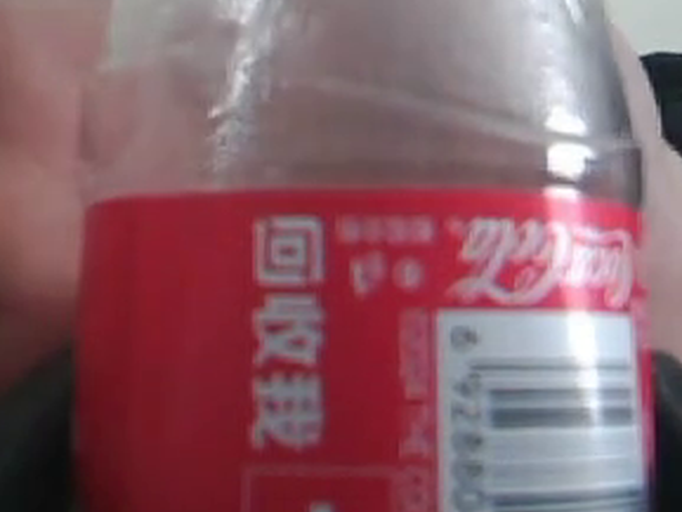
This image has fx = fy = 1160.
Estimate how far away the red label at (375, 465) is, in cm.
9.0
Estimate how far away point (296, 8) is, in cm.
9.5
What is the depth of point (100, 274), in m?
0.09
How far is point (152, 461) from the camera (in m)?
0.09
